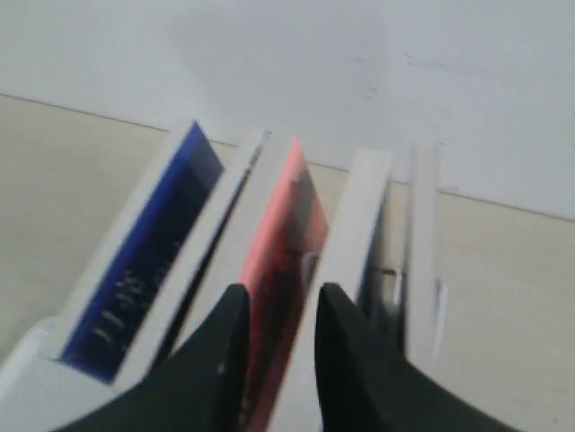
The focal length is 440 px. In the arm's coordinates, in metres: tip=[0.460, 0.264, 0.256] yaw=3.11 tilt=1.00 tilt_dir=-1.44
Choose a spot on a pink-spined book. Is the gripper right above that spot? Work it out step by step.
Pink-spined book: pixel (287, 217)
Spot straight below the gripper: below the image
Gap right in the image ≈ -0.018 m
Gap up in the image ≈ 0.092 m
Image right, in the arm's axes = (cos(yaw), sin(yaw)) = (cos(3.11), sin(3.11)) = (-1.000, 0.032)
Image up, in the arm's axes = (-sin(yaw), cos(yaw)) = (-0.032, -1.000)
Move = gap right × image right + gap up × image up = -0.018 × (-1.000, 0.032) + 0.092 × (-0.032, -1.000) = (0.015, -0.093) m
Target = tip + move = (0.460, 0.264) + (0.015, -0.093) = (0.475, 0.171) m
Length of the move = √(0.015² + (-0.093)²) = 0.094 m
Lined up (within 0.02 m)? 0.094 ≥ 0.02, so no
